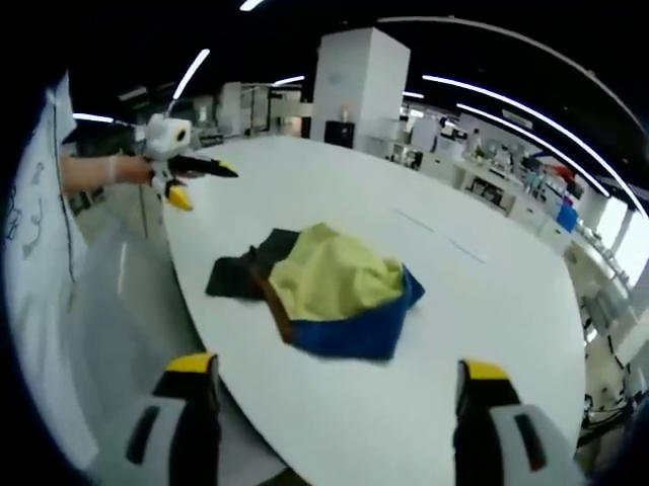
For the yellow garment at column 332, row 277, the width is 0.16 metres.
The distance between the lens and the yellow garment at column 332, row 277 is 0.30 metres.
